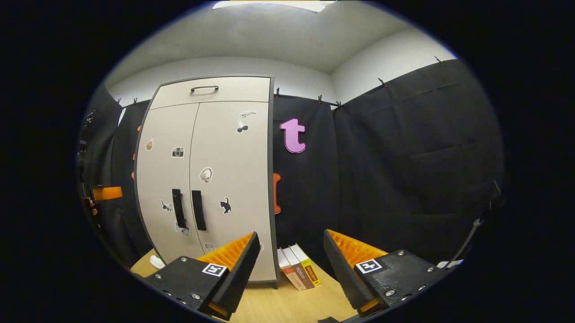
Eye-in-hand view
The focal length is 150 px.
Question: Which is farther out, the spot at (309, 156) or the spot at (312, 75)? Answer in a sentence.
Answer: The spot at (312, 75) is further away.

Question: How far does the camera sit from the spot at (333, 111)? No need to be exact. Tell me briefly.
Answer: About 112 cm.

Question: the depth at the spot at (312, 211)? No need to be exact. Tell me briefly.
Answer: Depth: 88 cm.

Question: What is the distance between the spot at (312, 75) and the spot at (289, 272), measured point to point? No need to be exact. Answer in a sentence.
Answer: The distance is about 232 cm.

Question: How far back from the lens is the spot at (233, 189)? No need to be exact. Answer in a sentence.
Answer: It's roughly 40 cm from the lens.

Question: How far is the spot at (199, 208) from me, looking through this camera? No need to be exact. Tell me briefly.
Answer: 33 cm or so.

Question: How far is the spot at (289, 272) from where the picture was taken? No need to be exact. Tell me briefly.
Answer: Around 40 cm.

